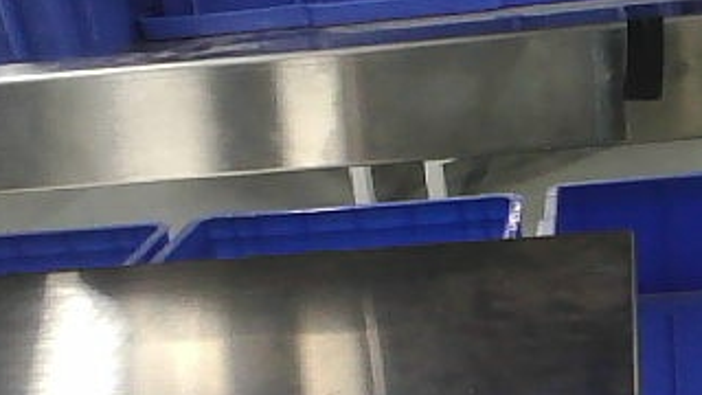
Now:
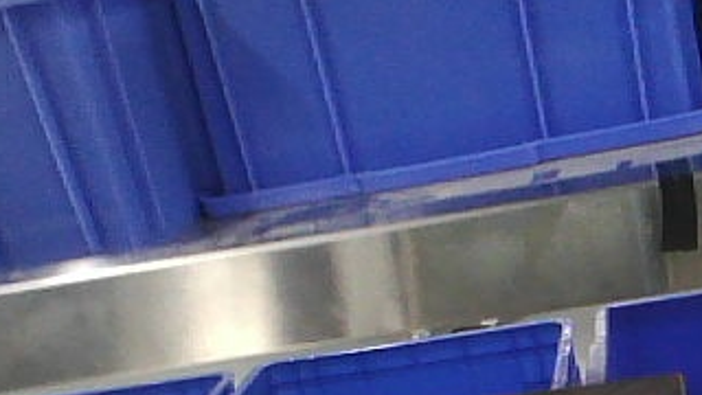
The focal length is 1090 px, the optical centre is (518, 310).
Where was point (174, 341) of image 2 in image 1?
[102, 155]
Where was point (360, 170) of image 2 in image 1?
[312, 0]
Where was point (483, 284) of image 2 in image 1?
[434, 121]
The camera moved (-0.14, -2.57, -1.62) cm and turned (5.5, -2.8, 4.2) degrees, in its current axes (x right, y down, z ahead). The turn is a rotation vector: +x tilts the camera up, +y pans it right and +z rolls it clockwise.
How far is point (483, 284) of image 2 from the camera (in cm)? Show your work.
Same point in image 1: (434, 121)
Lens distortion: small
Corrected for the turn = (434, 121) rotated by (-5.5, 2.8, -4.2) degrees = (478, 232)
Parallax in y = 232 - 284 = -52 px
Pixels from centre = 232 - 310 = -78 px
Depth = (focal length · move down - pixels from centre · move ahead) / parallax = (1090 · (-2.57) - (-78) · (-1.62)) / (-52) = (-2801.3 - 126.36) / (-52) = -2927.66 / (-52) = 56.3 cm
